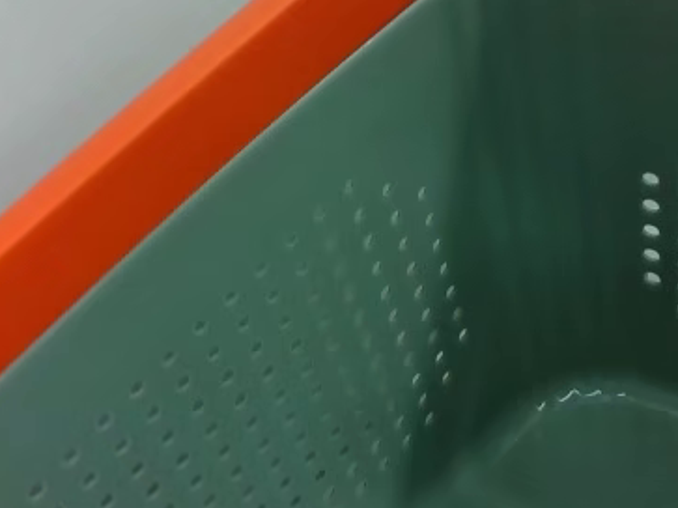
Report the depth value at the spot at pixel (529,236). In cm, please. 32.9
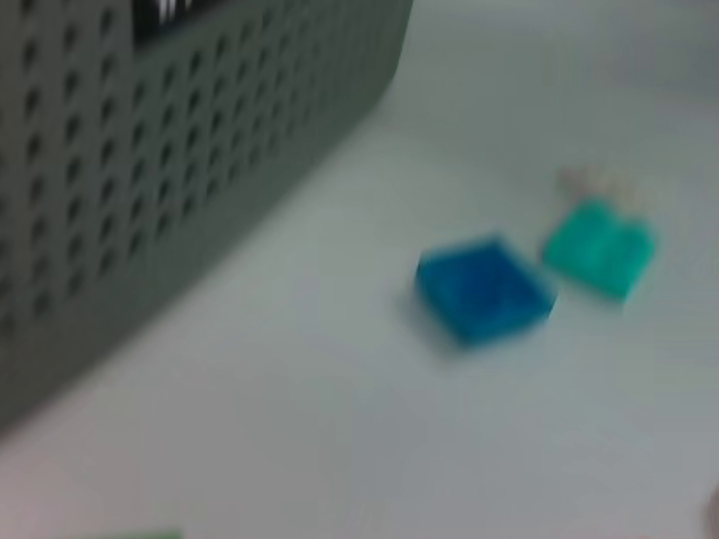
Report the depth value at the spot at pixel (284,9). In cm, please. 28.9
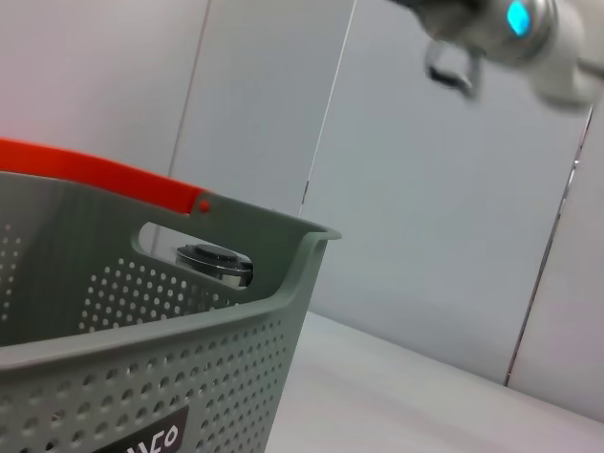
Report the depth value at the spot at pixel (79,101). In cm, please. 51.1
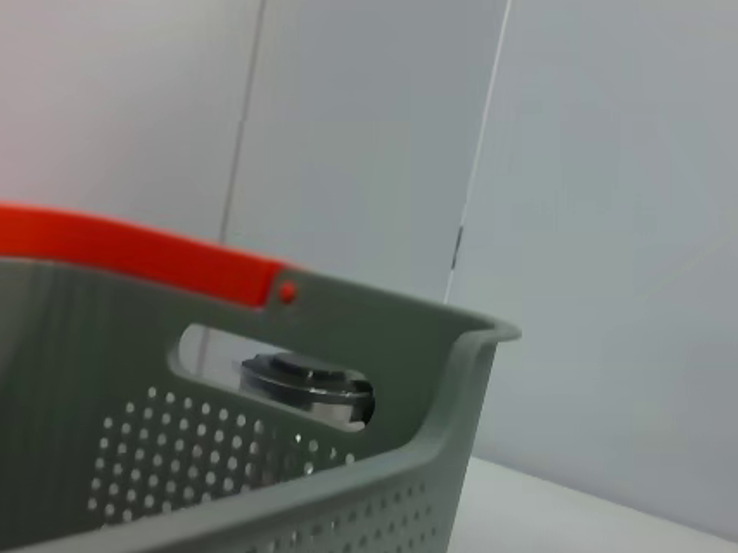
Report the depth value at the spot at pixel (14,486). In cm, please. 50.9
